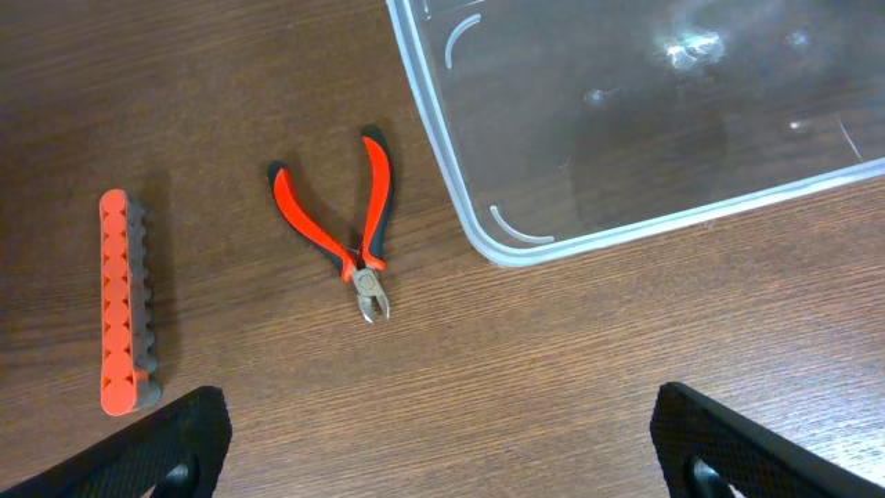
fingers to the orange bit holder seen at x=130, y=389 forward along the approach axis ... 4.0 inches
the container seen at x=634, y=118 gripper-relative location ... right by 4.3 inches, up by 1.1 inches and forward by 7.6 inches
the orange bit holder left/right of gripper ... left
